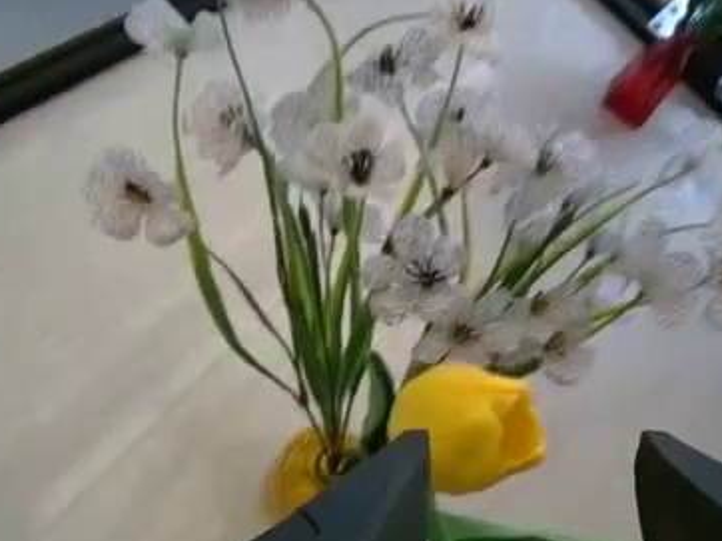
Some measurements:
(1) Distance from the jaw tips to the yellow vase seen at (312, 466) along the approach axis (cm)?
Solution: 22.9 centimeters
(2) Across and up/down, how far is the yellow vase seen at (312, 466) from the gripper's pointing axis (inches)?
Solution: left by 3.7 inches and down by 5.4 inches
